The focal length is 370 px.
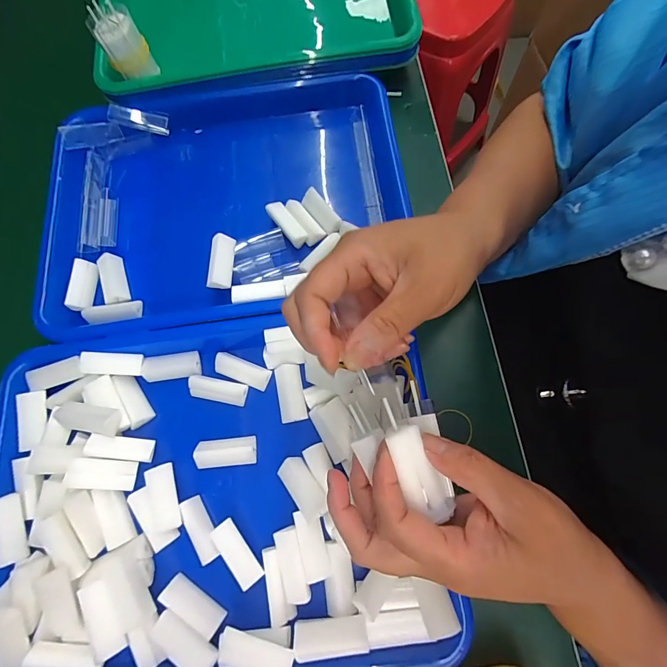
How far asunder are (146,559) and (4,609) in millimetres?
82

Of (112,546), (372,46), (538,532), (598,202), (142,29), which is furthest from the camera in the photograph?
(142,29)

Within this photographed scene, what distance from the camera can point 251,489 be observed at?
283 mm

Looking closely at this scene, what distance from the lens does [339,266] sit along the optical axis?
18.7 cm

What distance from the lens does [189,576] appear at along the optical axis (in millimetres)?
269

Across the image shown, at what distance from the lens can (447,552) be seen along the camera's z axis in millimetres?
169

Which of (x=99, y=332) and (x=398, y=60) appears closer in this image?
(x=99, y=332)

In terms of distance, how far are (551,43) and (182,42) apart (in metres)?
0.64

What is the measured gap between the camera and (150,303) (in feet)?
1.10

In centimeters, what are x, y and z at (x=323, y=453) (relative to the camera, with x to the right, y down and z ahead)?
(-0.8, 9.4, 28.5)

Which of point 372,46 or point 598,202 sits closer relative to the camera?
point 598,202

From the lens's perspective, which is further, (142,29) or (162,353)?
(142,29)

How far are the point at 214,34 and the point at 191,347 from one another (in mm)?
508

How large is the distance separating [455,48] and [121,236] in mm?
839

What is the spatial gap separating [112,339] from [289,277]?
0.15 meters

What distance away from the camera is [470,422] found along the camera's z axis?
293 millimetres

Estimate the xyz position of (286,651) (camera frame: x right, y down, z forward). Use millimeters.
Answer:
(-29, 198, 228)

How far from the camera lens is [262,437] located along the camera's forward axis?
0.29 meters

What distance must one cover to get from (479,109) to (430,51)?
0.55 metres

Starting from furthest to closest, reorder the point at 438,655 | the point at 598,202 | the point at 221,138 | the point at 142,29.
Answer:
the point at 142,29, the point at 221,138, the point at 438,655, the point at 598,202

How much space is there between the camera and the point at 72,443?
28.4cm

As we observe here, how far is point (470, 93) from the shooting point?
3.818ft

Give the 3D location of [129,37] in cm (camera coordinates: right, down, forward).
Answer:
(-19.5, -28.3, 35.1)
